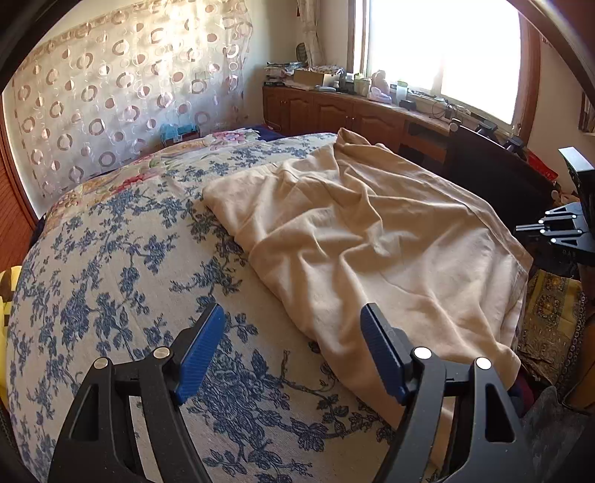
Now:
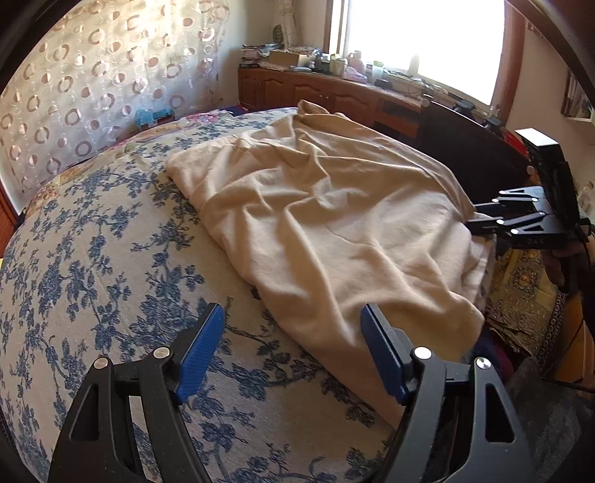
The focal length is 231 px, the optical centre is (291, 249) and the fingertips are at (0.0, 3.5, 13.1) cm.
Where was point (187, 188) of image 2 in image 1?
[232, 224]
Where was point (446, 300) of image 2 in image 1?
[493, 352]
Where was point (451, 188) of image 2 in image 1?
[493, 225]
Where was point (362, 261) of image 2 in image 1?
[420, 313]
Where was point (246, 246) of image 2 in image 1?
[305, 299]
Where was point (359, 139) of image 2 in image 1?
[402, 174]
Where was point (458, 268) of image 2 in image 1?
[500, 315]
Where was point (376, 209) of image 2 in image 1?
[427, 254]
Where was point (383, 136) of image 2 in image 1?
[424, 170]
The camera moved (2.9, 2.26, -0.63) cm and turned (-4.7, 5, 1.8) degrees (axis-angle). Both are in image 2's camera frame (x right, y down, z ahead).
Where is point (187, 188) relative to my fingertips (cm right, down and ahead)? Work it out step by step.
In image 1: (232, 224)
Lens distortion: too large to triangulate
Depth: about 20.7 cm
Right of the camera: about -10.3 cm
Down from the camera: about -6.1 cm
Offset = (right, down, depth) - fingertips = (-10.3, -6.1, 20.7) - (0.0, 3.5, 13.1) = (-10.3, -9.6, 7.6) cm
Would the fingertips close on that exact spot? no
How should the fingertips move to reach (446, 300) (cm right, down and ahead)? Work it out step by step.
In image 1: (493, 352)
Lens distortion: too large to triangulate
Depth: about 11.9 cm
Right of the camera: about 9.8 cm
Down from the camera: about 3.3 cm
Offset = (right, down, depth) - fingertips = (9.8, 3.3, 11.9) - (0.0, 3.5, 13.1) = (9.8, -0.2, -1.2) cm
Would the fingertips close on that exact spot? no
